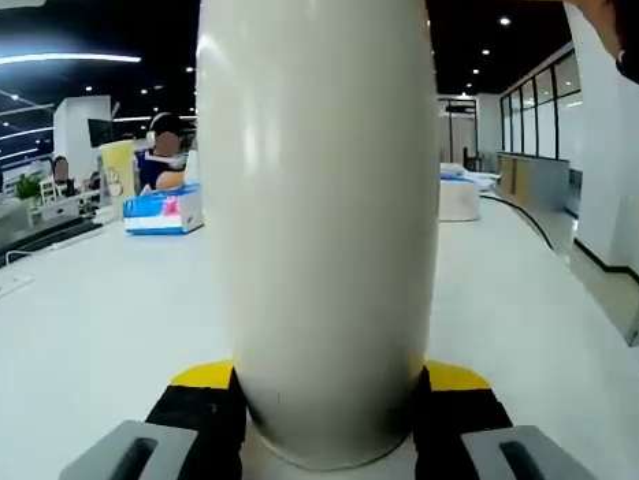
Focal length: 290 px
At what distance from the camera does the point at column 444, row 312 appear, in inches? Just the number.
6.8
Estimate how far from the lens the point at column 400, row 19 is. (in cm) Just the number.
5.0
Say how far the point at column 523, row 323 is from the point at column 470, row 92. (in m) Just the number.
6.372
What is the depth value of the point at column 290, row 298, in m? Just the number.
0.063
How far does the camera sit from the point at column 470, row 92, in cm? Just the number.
484.8
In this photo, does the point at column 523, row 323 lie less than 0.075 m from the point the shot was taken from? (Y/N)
N
